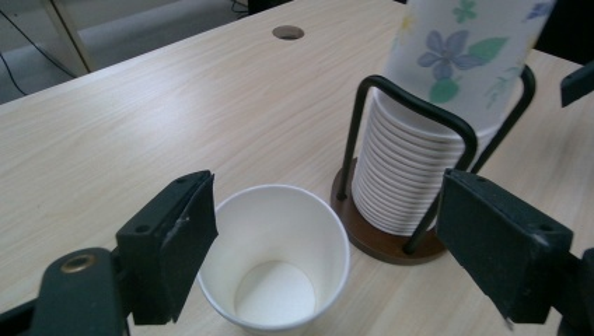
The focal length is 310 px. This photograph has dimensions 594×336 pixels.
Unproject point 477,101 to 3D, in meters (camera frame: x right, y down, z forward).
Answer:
(0.083, -0.031, 0.140)

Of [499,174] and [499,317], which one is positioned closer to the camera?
[499,317]

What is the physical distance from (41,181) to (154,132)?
10.1cm

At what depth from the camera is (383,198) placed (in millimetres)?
207

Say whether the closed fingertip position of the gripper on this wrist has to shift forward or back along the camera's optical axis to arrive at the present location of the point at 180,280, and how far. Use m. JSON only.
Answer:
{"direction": "back", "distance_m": 0.041}

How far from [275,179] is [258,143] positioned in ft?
0.162

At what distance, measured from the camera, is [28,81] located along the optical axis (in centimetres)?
126.4

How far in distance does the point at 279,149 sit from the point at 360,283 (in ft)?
0.474

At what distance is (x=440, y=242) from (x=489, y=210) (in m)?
0.170

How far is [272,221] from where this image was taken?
18.7 cm

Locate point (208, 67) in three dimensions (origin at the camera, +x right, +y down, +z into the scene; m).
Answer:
(-0.114, -0.129, 0.388)

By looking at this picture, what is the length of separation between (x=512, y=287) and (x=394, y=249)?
16.0 centimetres

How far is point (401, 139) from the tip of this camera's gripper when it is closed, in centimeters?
7.5

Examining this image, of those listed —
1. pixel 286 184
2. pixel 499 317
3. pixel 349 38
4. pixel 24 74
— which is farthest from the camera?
pixel 24 74

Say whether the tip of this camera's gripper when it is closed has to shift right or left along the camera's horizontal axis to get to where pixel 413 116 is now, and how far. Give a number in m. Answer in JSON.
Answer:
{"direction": "right", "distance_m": 0.050}

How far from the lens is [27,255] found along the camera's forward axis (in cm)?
21.6

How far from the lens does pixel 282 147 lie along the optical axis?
0.300m

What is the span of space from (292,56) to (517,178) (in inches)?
11.81

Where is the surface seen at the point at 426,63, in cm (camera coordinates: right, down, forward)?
(5.9, -4.8, 13.8)

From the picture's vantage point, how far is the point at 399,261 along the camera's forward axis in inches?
8.64

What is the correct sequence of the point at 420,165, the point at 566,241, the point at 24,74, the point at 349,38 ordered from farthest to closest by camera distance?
the point at 24,74 → the point at 349,38 → the point at 420,165 → the point at 566,241

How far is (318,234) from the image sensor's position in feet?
0.586

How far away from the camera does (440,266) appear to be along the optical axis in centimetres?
22.5

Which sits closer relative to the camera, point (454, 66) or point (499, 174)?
point (454, 66)

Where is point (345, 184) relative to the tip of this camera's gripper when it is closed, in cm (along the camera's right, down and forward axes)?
(2.7, 0.5, 12.2)

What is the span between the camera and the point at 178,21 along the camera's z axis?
1505 mm

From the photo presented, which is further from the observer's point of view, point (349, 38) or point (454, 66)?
point (349, 38)
